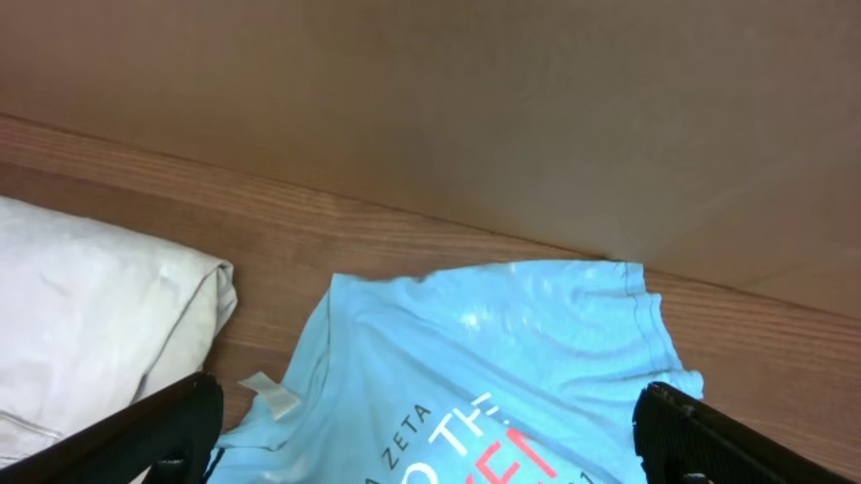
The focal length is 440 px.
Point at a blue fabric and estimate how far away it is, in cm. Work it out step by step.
Pixel: (471, 371)
Edges: (288, 372), (688, 372)
Span in pixels = 688 − 288 = 400 px
Actual span ≈ 38.1 cm
Distance = focal length × actual span / span in pixels = 440 × 38.1 / 400 = 41.9 cm
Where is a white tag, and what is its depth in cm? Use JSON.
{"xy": [279, 398], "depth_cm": 37.2}
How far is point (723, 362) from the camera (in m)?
0.439
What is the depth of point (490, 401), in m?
0.398
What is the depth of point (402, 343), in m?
0.401
